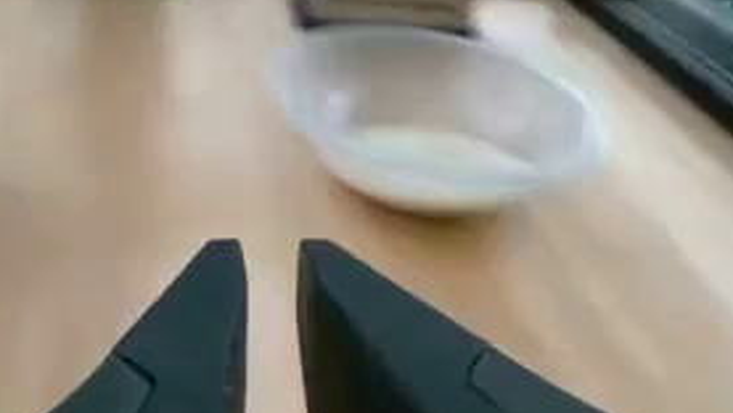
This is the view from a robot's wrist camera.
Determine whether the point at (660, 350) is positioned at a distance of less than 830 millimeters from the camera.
Yes.
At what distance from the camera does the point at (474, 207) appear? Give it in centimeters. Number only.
40.6
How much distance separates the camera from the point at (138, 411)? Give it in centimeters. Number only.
6.1
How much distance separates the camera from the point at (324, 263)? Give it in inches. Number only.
3.9
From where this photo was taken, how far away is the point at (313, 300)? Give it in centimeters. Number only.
9.8
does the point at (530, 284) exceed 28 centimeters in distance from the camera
Yes.
